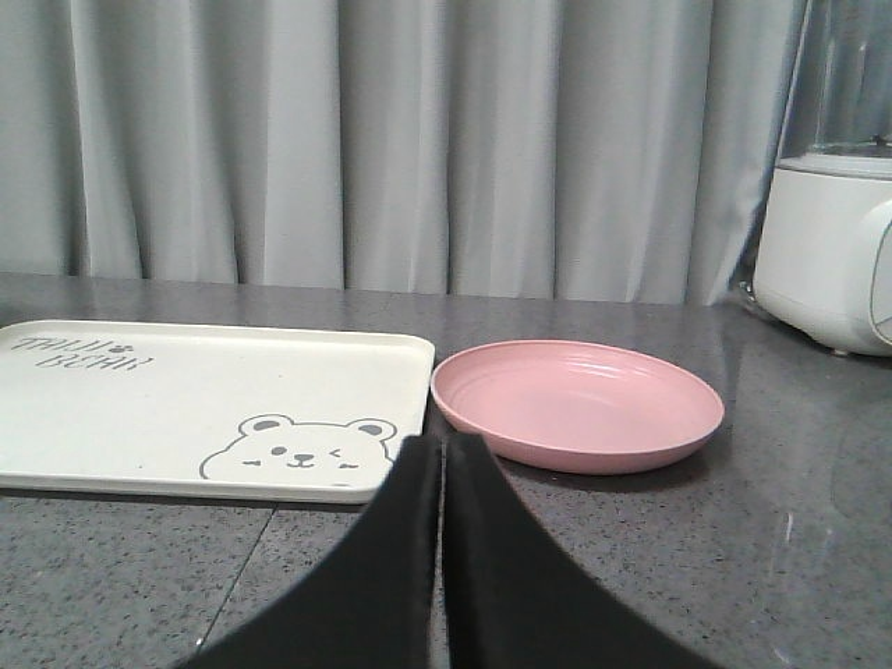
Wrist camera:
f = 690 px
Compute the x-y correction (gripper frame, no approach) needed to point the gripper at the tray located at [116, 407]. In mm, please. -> It's 226 millimeters to the left and 166 millimeters down in the gripper's frame.
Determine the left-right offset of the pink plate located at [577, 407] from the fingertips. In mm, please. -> I'd say 102 millimeters to the right.
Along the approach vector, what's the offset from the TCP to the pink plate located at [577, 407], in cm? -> Still 34.6 centimeters.
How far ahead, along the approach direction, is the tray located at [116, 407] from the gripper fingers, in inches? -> About 13.2 inches.
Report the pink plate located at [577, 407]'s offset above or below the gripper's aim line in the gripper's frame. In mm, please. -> You'd move 175 millimeters down.
